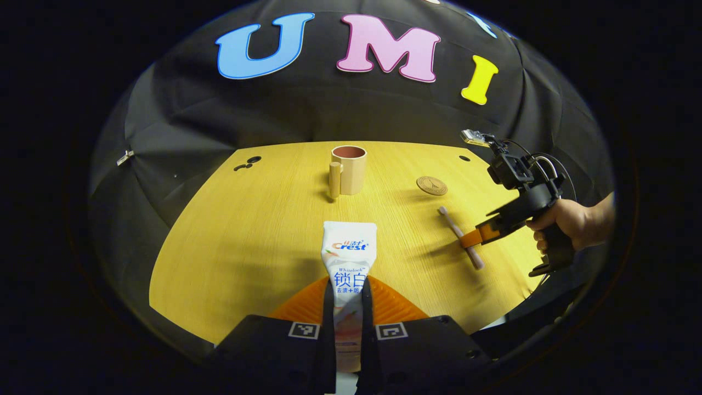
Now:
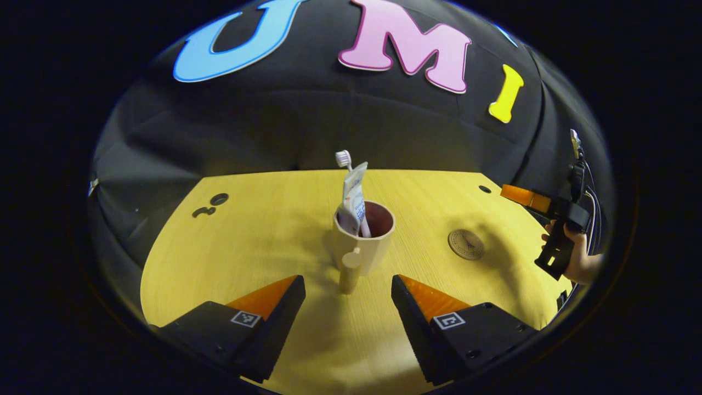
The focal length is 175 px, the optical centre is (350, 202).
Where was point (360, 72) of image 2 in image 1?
[352, 74]
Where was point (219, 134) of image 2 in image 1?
[255, 115]
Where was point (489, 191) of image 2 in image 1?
[468, 159]
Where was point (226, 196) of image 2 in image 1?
[259, 158]
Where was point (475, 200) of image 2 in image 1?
[454, 165]
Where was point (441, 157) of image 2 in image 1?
[422, 132]
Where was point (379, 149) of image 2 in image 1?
[371, 126]
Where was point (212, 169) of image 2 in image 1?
[245, 142]
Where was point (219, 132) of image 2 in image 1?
[255, 114]
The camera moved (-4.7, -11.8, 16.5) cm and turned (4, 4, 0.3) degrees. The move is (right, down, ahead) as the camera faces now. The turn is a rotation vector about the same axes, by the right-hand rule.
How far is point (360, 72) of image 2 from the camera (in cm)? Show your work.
In image 1: (352, 74)
Lens distortion: too large to triangulate
Depth by eye ~ 26.5 cm
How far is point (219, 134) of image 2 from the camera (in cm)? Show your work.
In image 1: (255, 115)
Lens distortion: too large to triangulate
Depth by eye ~ 29.8 cm
